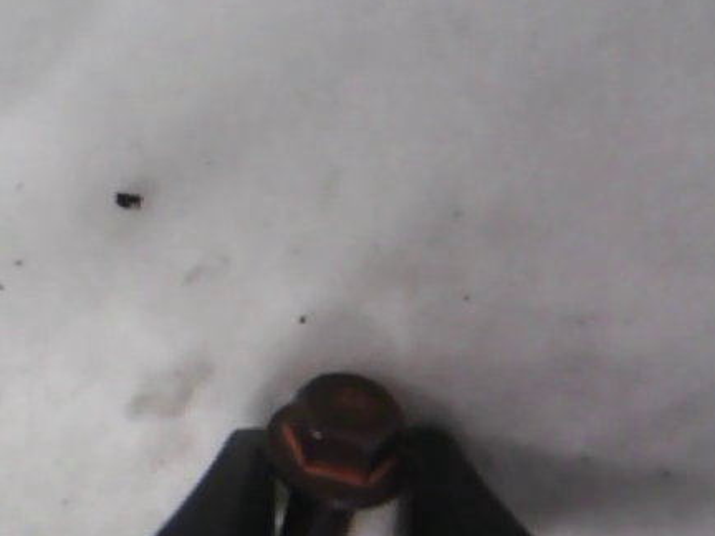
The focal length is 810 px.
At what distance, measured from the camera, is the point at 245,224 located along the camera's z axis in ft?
0.373

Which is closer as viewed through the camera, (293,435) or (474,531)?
(474,531)

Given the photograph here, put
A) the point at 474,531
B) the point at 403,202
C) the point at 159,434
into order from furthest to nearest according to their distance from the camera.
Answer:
the point at 159,434 → the point at 403,202 → the point at 474,531

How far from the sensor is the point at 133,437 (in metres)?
0.130

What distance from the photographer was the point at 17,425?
5.28 inches

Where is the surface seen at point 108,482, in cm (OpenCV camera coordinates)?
(-4.1, 3.6, 13.4)

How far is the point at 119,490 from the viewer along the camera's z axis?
0.442 ft

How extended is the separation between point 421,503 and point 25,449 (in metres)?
0.073

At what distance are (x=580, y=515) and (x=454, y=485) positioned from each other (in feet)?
0.105

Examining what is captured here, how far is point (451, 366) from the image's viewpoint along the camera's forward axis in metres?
0.115

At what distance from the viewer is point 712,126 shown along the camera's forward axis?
0.098 metres

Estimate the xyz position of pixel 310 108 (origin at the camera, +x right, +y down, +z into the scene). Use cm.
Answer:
(-0.6, -2.1, 10.6)

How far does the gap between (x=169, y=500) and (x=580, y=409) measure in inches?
2.65

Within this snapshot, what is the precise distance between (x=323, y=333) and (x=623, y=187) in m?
0.045

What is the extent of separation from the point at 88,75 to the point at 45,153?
0.014 meters

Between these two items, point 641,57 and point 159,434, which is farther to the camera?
point 159,434

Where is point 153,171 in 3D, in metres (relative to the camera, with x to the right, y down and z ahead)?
(-0.029, -0.014, 0.114)

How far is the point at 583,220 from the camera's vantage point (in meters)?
0.105

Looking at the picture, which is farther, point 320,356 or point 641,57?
point 320,356

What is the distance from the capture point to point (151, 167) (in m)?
0.114

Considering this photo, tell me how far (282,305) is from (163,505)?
0.043 meters

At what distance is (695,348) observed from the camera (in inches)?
4.23

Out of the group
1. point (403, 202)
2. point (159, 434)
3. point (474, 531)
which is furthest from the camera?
point (159, 434)
